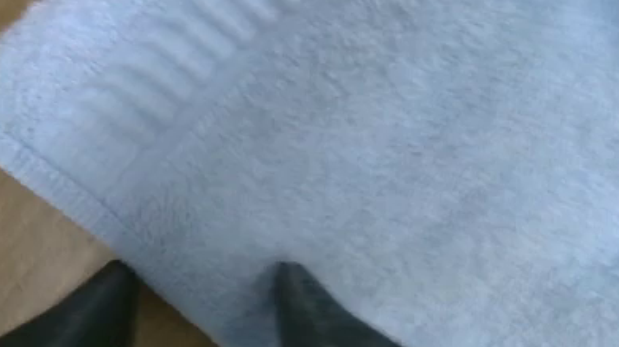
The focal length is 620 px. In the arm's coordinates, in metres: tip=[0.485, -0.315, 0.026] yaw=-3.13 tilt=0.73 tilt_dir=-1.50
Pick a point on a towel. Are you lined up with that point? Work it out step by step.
Towel: at (408, 57)
Spot straight below the gripper: (204, 272)
Gap right in the picture ~ 0.046 m
Gap up in the picture ~ 0.049 m
Picture right, in the arm's axes = (cos(yaw), sin(yaw)) = (cos(-3.13), sin(-3.13)) = (-1.000, -0.012)
Picture up, in the arm's axes = (-sin(yaw), cos(yaw)) = (0.012, -1.000)
Move = gap right * picture right + gap up * picture up = 0.046 * (-1.000, -0.012) + 0.049 * (0.012, -1.000) = (-0.045, -0.050) m
New position = tip + move = (0.485, -0.315) + (-0.045, -0.050) = (0.440, -0.365) m
Length of the move = sqrt((-0.045)**2 + (-0.050)**2) = 0.067 m
Lined up (within 0.02 m)? 0.067 >= 0.02, so no
